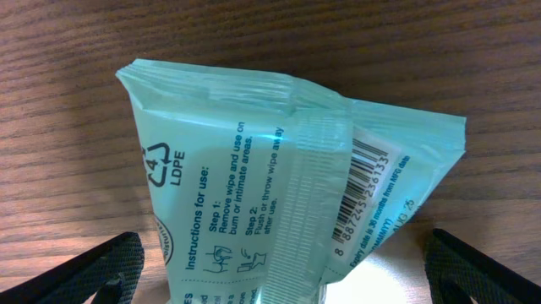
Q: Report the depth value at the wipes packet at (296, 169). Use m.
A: 0.061 meters
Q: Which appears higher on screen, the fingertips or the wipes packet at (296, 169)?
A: The wipes packet at (296, 169)
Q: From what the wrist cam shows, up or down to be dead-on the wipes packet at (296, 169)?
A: Up
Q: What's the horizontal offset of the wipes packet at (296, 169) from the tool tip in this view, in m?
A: 0.006 meters to the right
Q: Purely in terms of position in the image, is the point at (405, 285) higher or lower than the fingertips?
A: Lower
